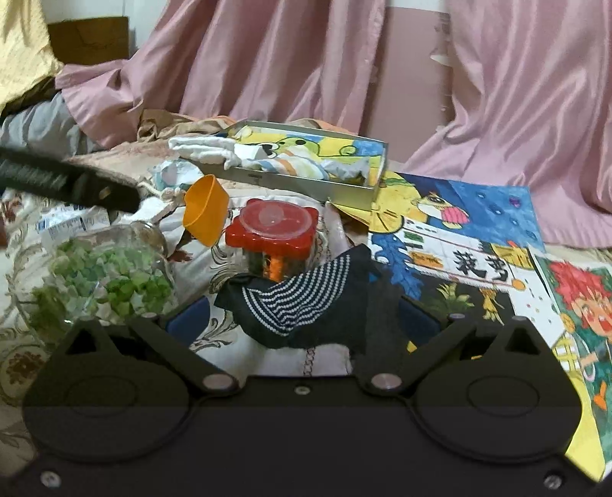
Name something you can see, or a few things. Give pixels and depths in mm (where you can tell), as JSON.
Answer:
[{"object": "dark striped sock", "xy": [298, 301]}, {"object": "red lid", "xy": [272, 233], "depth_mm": 249}, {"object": "orange funnel", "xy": [204, 213]}, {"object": "cluttered bed", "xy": [23, 267]}]

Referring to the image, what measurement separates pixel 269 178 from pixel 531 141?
0.564m

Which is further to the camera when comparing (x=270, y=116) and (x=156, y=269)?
(x=270, y=116)

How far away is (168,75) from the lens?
54.4 centimetres

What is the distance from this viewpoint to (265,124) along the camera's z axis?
64.8cm

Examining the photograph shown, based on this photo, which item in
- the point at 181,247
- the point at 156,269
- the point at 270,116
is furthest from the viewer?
the point at 270,116

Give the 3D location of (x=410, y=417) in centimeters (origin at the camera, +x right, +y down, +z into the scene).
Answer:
(2.0, 3.3, 4.7)

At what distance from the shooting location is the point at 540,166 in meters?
0.449

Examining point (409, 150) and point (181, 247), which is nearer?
point (181, 247)

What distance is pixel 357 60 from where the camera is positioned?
567 millimetres

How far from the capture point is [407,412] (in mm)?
48

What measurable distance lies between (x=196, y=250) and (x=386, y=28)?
0.704 meters

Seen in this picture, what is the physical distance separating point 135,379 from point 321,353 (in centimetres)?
18.0

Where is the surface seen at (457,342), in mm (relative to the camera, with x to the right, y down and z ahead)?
(43, 27, 73)

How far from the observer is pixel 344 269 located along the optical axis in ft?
0.870

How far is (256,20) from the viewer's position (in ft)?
1.769

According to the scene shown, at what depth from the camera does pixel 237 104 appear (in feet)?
2.226

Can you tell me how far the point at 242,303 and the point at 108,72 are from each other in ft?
2.428
